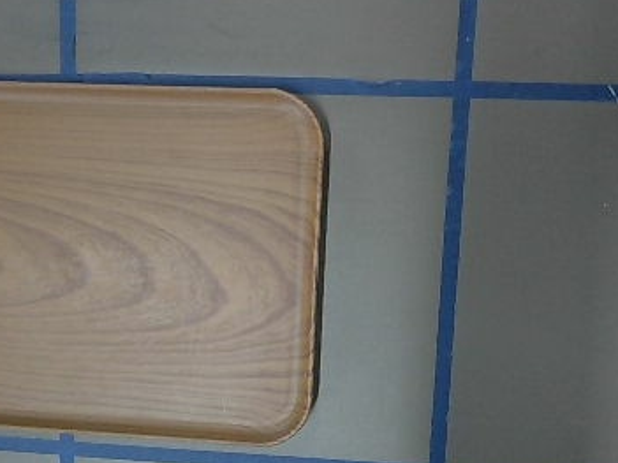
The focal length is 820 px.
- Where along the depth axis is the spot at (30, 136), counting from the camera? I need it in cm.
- Roughly 51.1 cm.
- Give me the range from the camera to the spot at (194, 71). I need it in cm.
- Somewhere near 50.5 cm.
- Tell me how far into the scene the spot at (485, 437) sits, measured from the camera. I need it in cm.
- Somewhere near 50.9 cm.
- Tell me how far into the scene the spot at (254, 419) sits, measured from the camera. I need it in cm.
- 51.3 cm or so.
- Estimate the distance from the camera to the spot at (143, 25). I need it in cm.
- The camera is 50.5 cm from the spot at (143, 25).
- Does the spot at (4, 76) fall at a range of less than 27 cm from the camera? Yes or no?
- no
